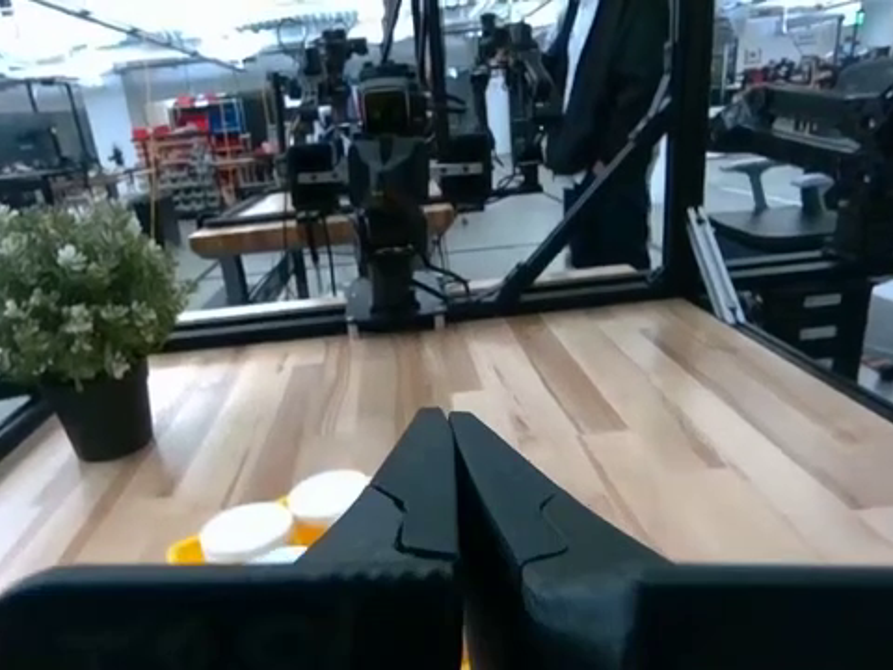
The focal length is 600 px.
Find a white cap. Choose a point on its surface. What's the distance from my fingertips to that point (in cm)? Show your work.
Where the fingertips would meet: pixel (454, 445), depth ≈ 11.0 cm
White cap: pixel (248, 531), depth ≈ 28.3 cm
Ahead = object depth - fingertip depth = 28.3 - 11.0 = 17.3 cm
Right of the fingertips ≈ -8.1 cm
Down from the fingertips ≈ 7.1 cm
Total distance = √(ahead² + right² + down²) = √(17.3² + (-8.1)² + 7.1²) = 20.4 cm
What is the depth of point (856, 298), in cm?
74.8
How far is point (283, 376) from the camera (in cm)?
64.2
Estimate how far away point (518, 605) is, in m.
0.06
